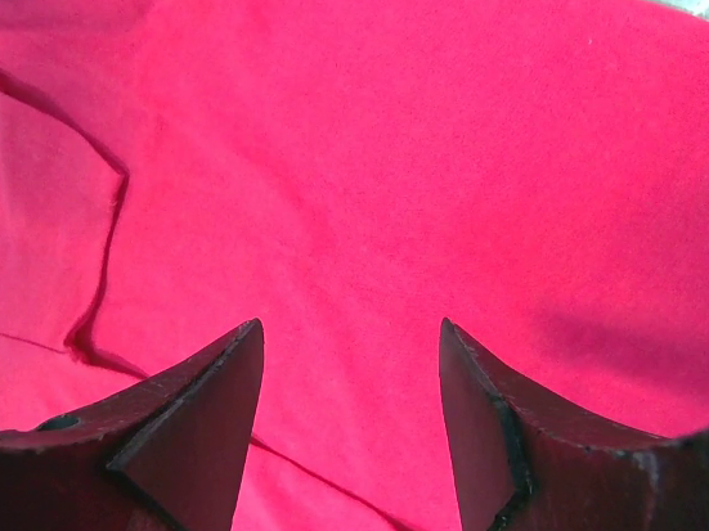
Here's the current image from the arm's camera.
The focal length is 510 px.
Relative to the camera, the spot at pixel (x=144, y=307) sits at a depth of 0.27 m.
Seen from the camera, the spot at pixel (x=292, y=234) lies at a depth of 0.23 m.
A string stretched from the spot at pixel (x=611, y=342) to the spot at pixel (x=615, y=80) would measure 0.10 m.
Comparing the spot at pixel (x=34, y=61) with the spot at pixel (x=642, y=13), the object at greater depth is the spot at pixel (x=34, y=61).
